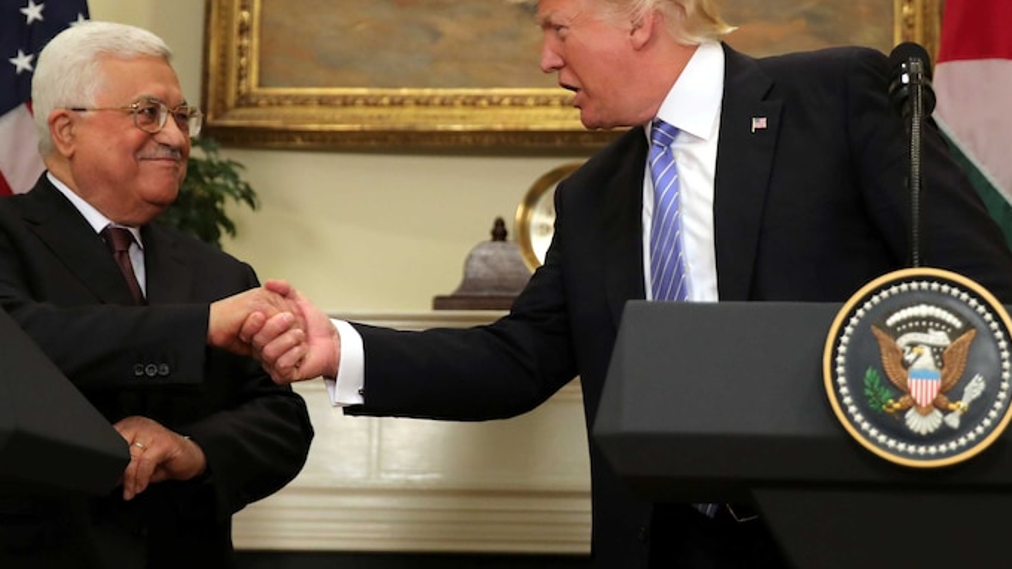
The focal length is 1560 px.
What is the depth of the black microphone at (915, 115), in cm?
211.3
